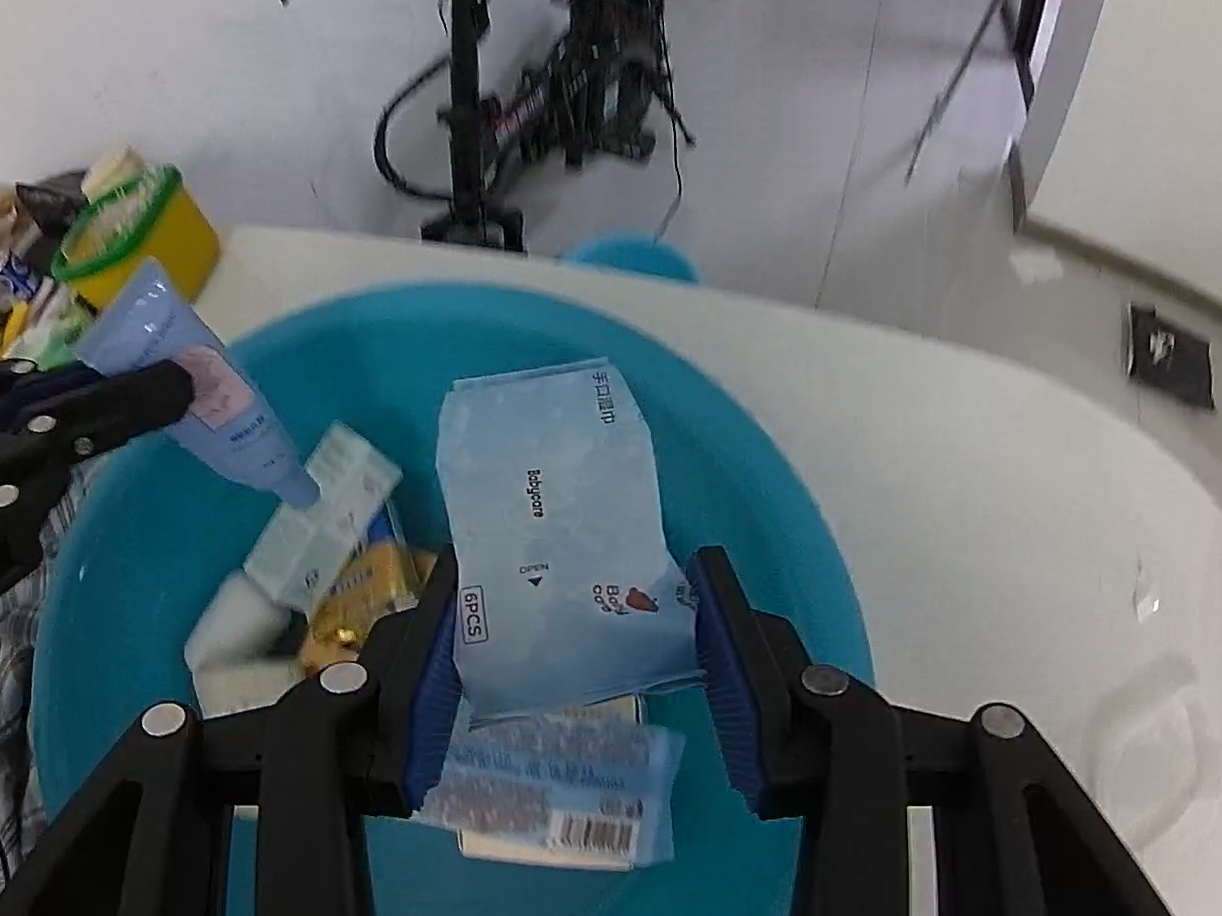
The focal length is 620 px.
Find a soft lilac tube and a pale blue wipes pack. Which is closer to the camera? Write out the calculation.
Soft lilac tube: at (233, 431), depth ≈ 17.5 cm
Pale blue wipes pack: at (575, 608), depth ≈ 9.9 cm
Comparison: 9.9 < 17.5
Answer: pale blue wipes pack
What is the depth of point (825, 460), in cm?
28.7
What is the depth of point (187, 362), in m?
0.16
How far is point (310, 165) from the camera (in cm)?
93.4
